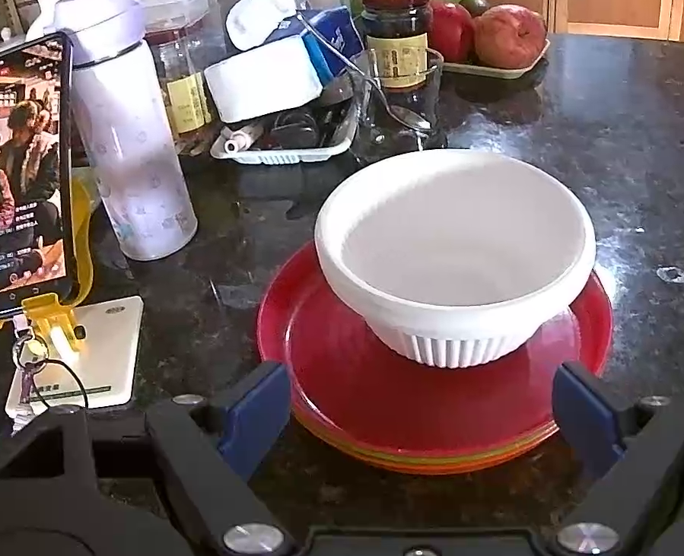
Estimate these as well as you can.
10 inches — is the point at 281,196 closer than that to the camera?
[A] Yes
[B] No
B
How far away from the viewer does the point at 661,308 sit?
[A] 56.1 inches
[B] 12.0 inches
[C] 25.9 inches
B
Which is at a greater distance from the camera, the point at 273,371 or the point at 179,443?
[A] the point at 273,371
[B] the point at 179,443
A
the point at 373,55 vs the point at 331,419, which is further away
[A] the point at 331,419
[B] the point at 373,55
B
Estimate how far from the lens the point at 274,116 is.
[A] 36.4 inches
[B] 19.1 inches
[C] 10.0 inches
B
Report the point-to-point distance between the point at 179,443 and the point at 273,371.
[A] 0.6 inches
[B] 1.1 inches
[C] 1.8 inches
C
